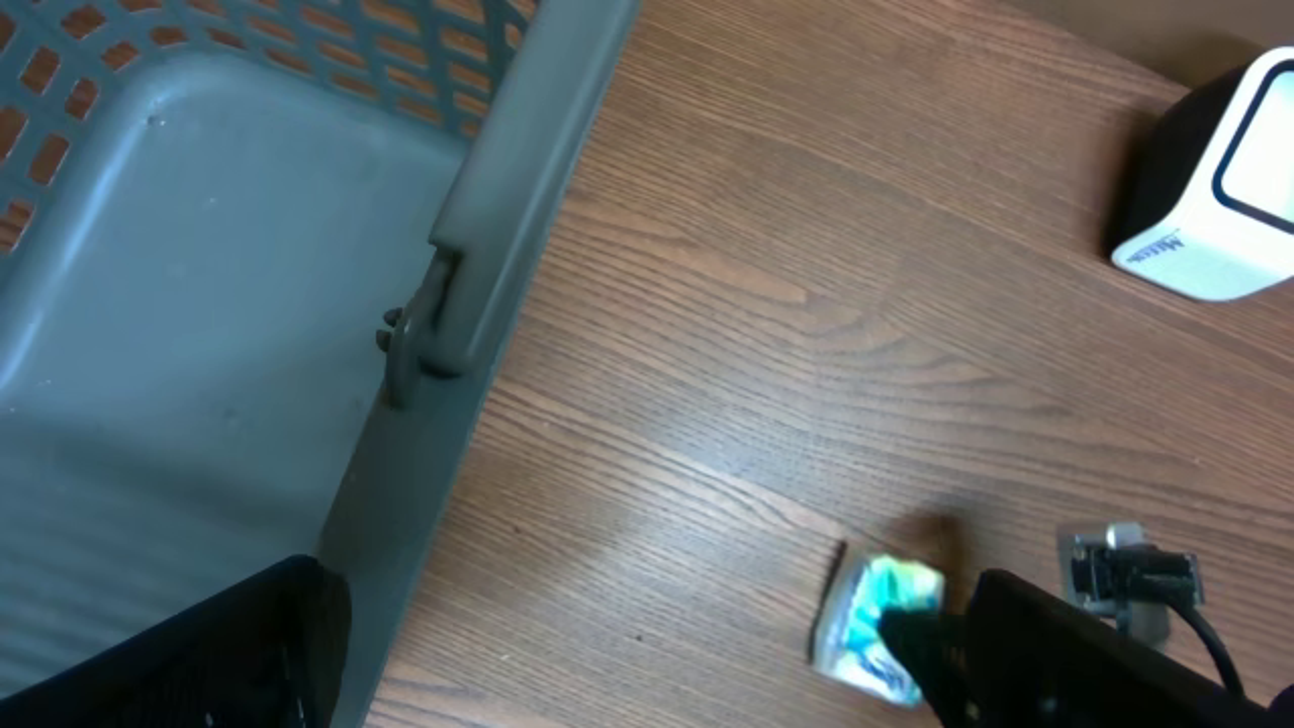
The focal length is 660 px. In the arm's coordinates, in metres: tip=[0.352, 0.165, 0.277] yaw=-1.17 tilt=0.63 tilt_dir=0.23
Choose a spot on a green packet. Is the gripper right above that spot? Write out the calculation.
Green packet: at (878, 583)
Where the gripper would land: (583, 504)
Error right in the picture ≈ 0.163 m
Error up in the picture ≈ -0.042 m
Picture right, in the arm's axes = (cos(yaw), sin(yaw)) = (cos(-1.17), sin(-1.17)) = (0.390, -0.921)
Picture up, in the arm's axes = (-sin(yaw), cos(yaw)) = (0.921, 0.390)
Move = error right · picture right + error up · picture up = 0.163 · (0.390, -0.921) + (-0.042) · (0.921, 0.390) = (0.025, -0.167) m
New position = tip + move = (0.352, 0.165) + (0.025, -0.167) = (0.377, -0.002) m
Distance to move = √(0.025² + (-0.167)²) = 0.169 m
Lined up (within 0.02 m)? 0.169 ≥ 0.02, so no
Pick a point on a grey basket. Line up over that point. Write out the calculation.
Grey basket: at (253, 140)
Where the gripper would land: (583, 504)
Error right in the picture ≈ -0.196 m
Error up in the picture ≈ 0.206 m
Picture right, in the arm's axes = (cos(yaw), sin(yaw)) = (cos(-1.17), sin(-1.17)) = (0.390, -0.921)
Picture up, in the arm's axes = (-sin(yaw), cos(yaw)) = (0.921, 0.390)
Move = error right · picture right + error up · picture up = -0.196 · (0.390, -0.921) + 0.206 · (0.921, 0.390) = (0.113, 0.261) m
New position = tip + move = (0.352, 0.165) + (0.113, 0.261) = (0.465, 0.426) m
Distance to move = √(0.113² + 0.261²) = 0.284 m
Already lined up (within 0.02 m)? 0.284 ≥ 0.02, so no
